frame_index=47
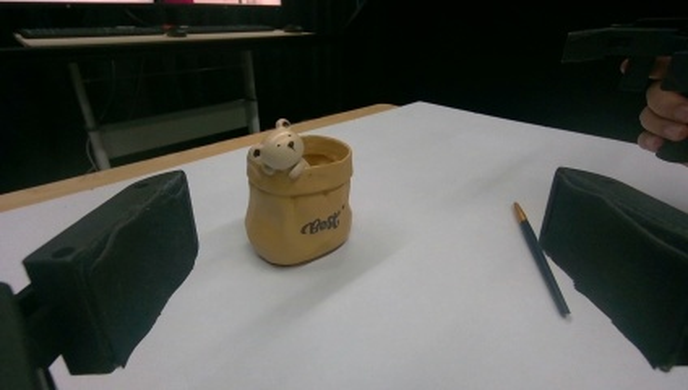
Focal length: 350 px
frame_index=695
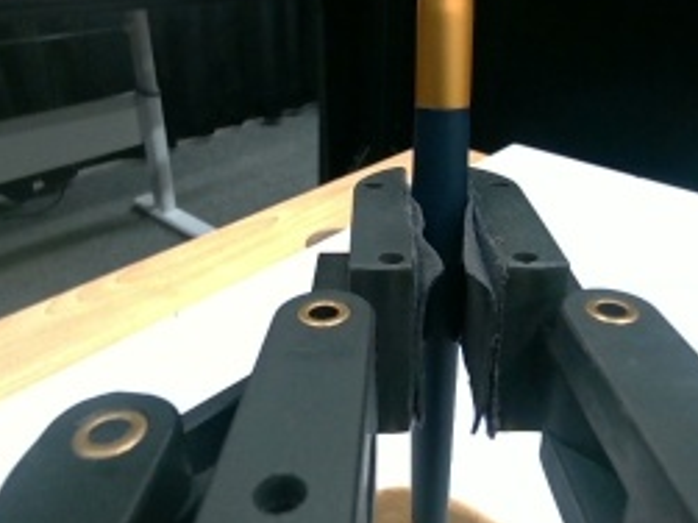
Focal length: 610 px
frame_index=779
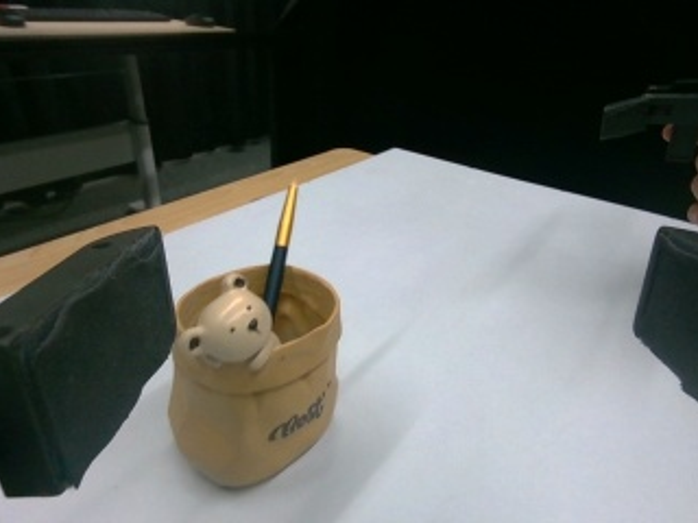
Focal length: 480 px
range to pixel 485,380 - 29.5 cm
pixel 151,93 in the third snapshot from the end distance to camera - 174.4 cm
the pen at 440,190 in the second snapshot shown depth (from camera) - 9.9 cm
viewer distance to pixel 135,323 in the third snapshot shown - 7.9 cm
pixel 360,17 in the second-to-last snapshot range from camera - 138.5 cm
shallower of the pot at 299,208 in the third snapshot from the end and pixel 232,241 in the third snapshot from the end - The pot at 299,208 in the third snapshot from the end
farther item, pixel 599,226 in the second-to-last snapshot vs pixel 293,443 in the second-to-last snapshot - Pixel 599,226 in the second-to-last snapshot
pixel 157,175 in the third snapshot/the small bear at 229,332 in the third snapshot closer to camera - The small bear at 229,332 in the third snapshot
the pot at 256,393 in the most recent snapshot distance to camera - 19.8 cm
